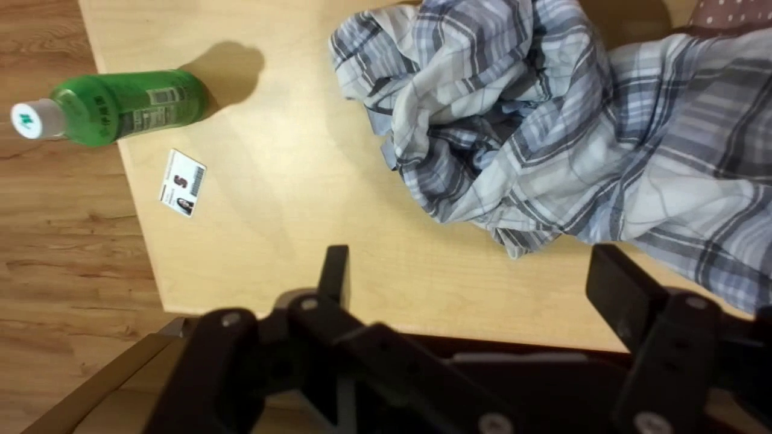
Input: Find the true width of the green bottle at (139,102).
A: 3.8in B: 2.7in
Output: B: 2.7in
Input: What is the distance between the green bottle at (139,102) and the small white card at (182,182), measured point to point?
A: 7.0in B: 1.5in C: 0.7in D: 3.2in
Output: A: 7.0in
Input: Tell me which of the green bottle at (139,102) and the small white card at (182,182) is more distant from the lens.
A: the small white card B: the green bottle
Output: A: the small white card
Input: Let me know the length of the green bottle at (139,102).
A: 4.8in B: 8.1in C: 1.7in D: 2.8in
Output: B: 8.1in
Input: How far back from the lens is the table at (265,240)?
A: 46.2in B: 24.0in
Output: B: 24.0in
